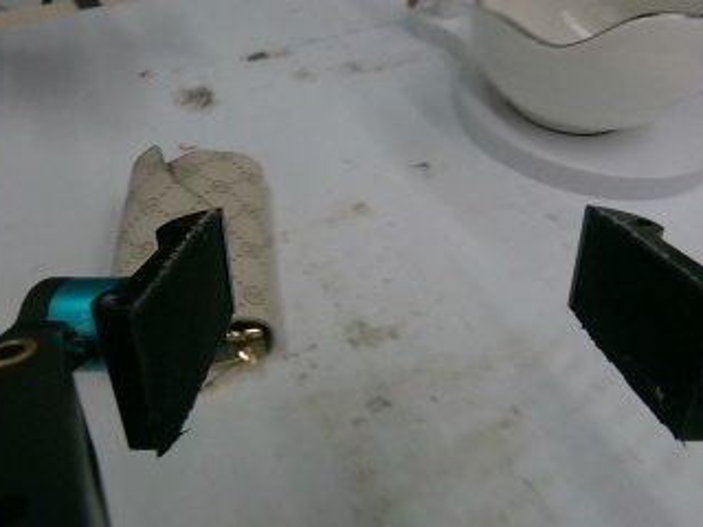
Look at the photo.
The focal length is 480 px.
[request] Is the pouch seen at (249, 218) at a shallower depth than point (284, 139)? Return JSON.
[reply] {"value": true}
